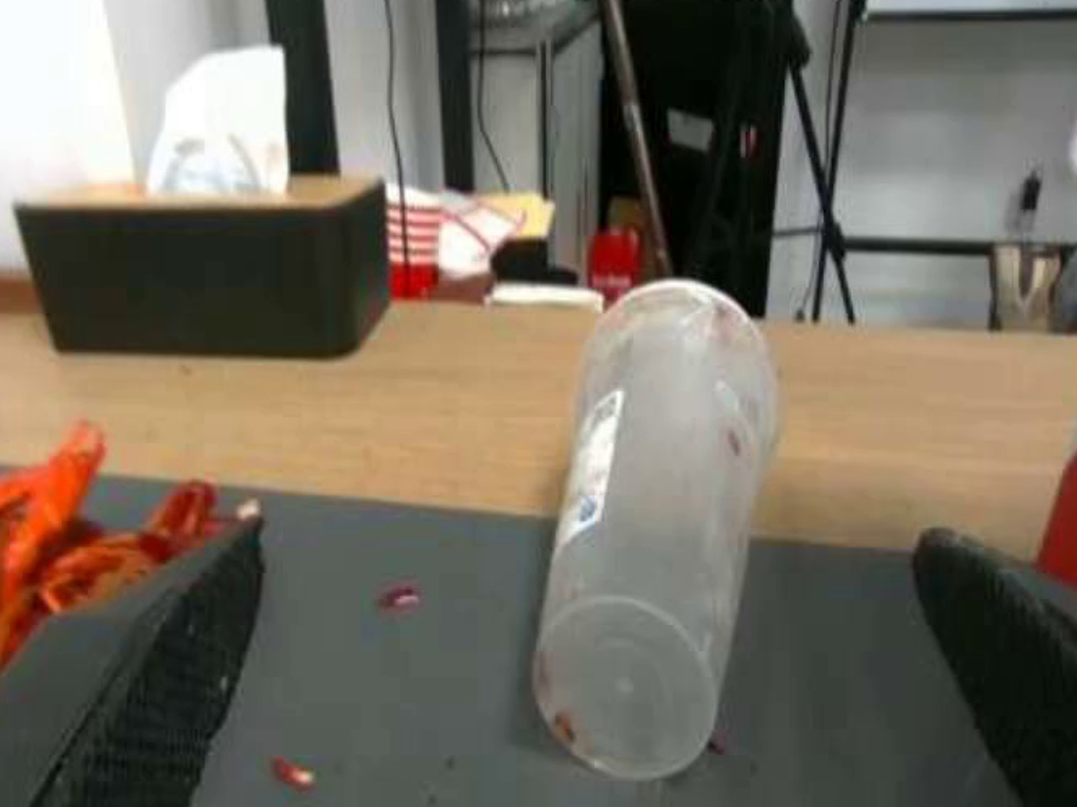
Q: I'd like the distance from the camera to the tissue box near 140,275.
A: Around 52.2 centimeters
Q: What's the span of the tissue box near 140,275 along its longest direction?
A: Around 23.6 centimeters
